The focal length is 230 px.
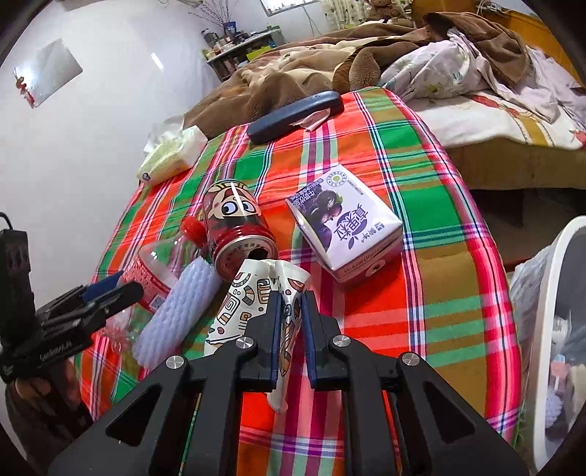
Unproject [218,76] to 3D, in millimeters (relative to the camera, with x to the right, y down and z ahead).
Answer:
(-688, -1677, 1733)

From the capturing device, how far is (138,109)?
1.021m

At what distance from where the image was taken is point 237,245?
145 millimetres

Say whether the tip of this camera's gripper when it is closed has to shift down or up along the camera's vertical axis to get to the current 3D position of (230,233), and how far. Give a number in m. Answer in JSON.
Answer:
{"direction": "up", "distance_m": 0.043}

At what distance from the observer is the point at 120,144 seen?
3.098 ft

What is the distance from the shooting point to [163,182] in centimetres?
38.7

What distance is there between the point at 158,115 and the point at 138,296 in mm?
1579

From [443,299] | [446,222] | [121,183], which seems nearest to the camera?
[443,299]

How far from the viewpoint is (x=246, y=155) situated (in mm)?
291

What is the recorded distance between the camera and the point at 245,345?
2.96 inches

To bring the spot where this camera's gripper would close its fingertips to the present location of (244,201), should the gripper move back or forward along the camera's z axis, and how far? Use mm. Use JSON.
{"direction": "forward", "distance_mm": 41}

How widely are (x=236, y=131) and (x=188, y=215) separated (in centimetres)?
19.0

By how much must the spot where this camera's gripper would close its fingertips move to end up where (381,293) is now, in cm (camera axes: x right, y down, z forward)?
(5.9, -0.4, 0.4)

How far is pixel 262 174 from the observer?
0.254 meters

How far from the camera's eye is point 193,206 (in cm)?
28.0

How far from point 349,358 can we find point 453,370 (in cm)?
8.5

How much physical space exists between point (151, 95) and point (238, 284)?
169.4cm

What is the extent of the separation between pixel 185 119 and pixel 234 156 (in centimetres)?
43.7

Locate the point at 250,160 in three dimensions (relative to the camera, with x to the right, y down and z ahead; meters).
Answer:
(-0.048, -0.108, 0.279)

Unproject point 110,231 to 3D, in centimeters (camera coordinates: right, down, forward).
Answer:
(-93.2, -6.4, 91.7)

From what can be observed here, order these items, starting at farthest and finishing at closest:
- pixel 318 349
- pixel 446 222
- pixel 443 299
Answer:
pixel 446 222 → pixel 443 299 → pixel 318 349

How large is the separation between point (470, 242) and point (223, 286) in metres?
0.198

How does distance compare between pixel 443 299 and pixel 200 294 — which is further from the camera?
pixel 200 294

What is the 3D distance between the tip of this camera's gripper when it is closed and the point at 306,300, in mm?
23

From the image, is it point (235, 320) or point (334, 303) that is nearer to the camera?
point (235, 320)

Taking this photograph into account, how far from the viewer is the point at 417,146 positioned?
0.189 metres

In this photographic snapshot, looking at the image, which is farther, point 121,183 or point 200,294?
point 121,183
